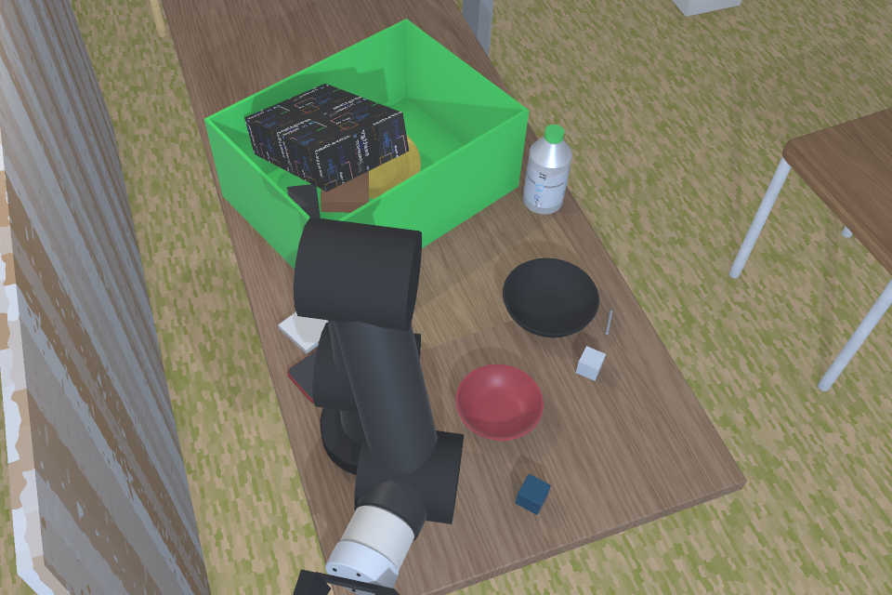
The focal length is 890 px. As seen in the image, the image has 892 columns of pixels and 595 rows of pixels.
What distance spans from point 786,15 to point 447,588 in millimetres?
2676

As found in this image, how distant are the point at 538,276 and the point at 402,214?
0.770ft

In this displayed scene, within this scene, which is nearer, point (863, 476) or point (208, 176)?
point (863, 476)

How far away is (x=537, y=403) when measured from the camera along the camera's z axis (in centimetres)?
124.1

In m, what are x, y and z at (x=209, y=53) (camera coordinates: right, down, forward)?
(-0.455, -0.470, 1.713)

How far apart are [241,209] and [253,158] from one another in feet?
0.30

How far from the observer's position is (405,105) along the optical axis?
1.64 metres

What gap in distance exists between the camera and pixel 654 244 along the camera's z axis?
8.014ft

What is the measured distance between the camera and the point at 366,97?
157.1 centimetres

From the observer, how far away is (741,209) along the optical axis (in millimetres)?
2531

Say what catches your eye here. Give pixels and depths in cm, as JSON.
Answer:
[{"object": "tile", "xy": [303, 331], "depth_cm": 131.9}]

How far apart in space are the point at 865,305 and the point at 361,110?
1.61m

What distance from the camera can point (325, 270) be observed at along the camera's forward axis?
0.89 m

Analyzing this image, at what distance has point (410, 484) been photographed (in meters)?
1.02

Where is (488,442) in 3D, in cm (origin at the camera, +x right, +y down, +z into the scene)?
(5.8, 20.0, 123.0)

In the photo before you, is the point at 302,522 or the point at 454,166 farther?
the point at 302,522

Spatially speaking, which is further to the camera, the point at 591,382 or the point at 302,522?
the point at 302,522

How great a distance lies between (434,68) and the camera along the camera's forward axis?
1.52 m
